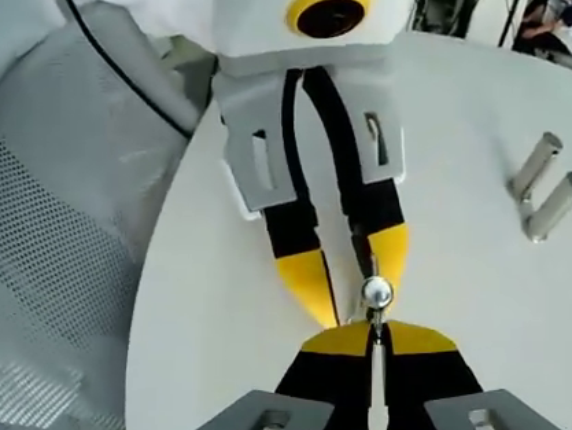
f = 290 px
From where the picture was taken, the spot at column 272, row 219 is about 12.2 centimeters away.
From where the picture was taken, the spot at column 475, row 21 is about 131.1 centimeters away.
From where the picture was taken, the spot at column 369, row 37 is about 9.1 centimeters away.
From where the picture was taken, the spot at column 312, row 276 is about 12.3 centimeters away.
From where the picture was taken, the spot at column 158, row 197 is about 25.2 centimeters away.
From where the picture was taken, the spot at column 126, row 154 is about 23.6 centimeters away.
